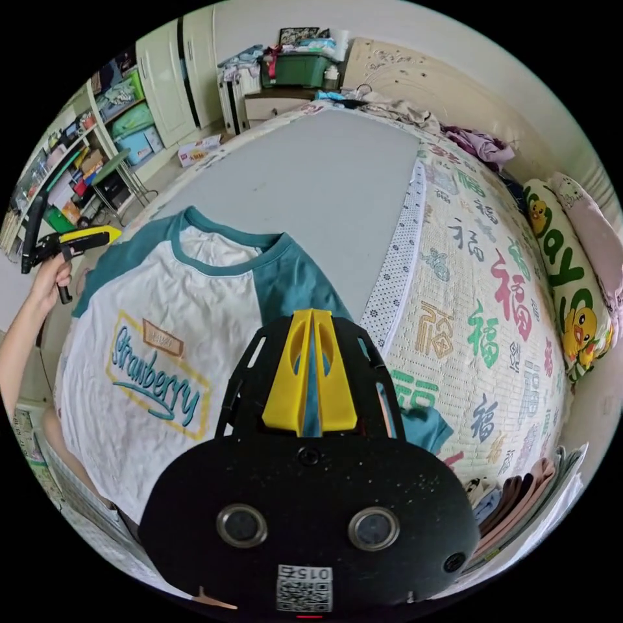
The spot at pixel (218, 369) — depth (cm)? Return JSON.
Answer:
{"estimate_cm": 21.4}
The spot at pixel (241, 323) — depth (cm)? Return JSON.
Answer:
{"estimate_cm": 23.5}
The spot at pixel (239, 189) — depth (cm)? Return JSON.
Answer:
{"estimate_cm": 31.5}
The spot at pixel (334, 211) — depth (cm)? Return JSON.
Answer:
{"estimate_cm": 30.7}
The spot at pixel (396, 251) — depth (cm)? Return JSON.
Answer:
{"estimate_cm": 29.2}
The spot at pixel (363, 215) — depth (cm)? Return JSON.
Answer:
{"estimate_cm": 31.0}
